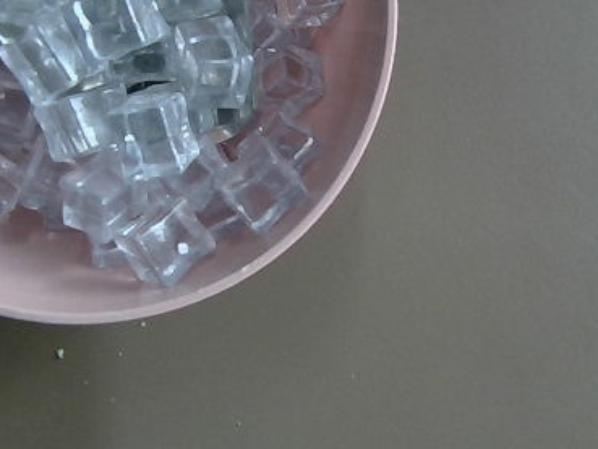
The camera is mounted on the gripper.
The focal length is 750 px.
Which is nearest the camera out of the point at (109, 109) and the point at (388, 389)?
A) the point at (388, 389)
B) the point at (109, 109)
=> B)
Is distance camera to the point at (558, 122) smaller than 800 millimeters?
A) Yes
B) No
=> A)
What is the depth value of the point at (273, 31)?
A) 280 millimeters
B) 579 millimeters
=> A)
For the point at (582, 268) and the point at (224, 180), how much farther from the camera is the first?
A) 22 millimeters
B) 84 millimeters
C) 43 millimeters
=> B)
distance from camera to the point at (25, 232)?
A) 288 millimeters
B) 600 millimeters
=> A)
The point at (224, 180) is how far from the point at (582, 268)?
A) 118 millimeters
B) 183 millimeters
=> B)
